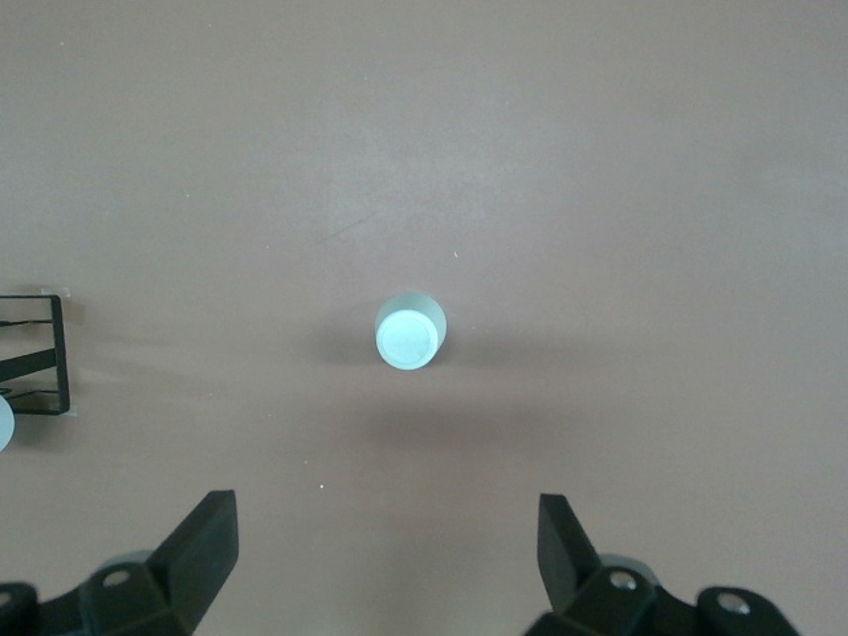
- How far is the light blue cup seen at (411, 327) in front of your fingers, counting only the gripper's forward direction?
a. 597 mm b. 301 mm
- b
- How far is the light blue cup seen at (411, 327) displaced vertically from the end effector's aim, in the end effector frame?
- up: 18 mm
